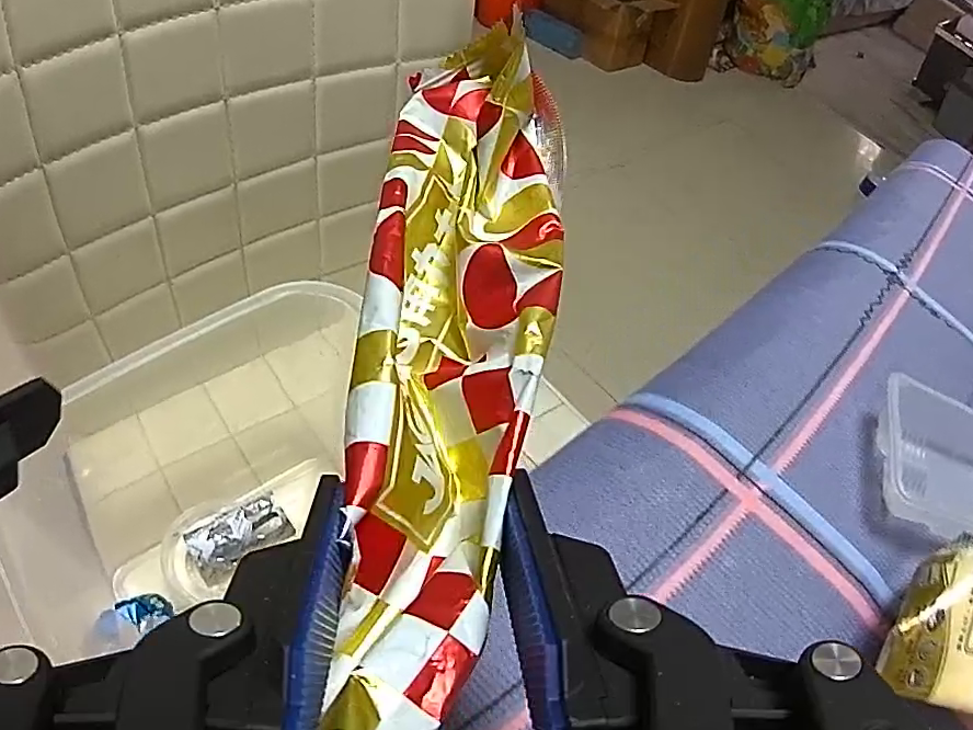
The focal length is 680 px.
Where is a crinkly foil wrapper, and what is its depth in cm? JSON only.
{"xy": [466, 344], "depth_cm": 13.7}
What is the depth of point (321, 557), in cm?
9.2
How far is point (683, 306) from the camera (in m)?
1.340
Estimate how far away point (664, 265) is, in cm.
141.9
